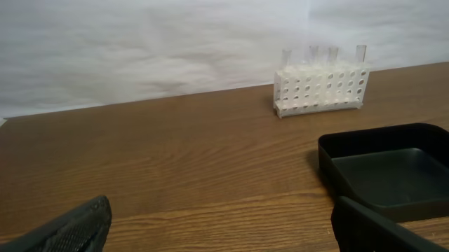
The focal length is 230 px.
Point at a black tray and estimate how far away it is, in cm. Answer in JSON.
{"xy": [384, 164], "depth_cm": 33.0}
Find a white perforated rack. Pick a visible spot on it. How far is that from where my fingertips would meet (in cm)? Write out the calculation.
Where the fingertips would meet: at (220, 210), depth ≈ 9.7 cm
White perforated rack: at (318, 87), depth ≈ 44.3 cm
Ahead = object depth - fingertip depth = 44.3 - 9.7 = 34.6 cm
Right of the fingertips ≈ 19.2 cm
Down from the fingertips ≈ -11.3 cm
Total distance = √(ahead² + right² + down²) = √(34.6² + 19.2² + (-11.3)²) = 41.2 cm
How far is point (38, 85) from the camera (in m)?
0.584
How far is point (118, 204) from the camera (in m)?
0.318
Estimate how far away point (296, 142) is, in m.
0.398
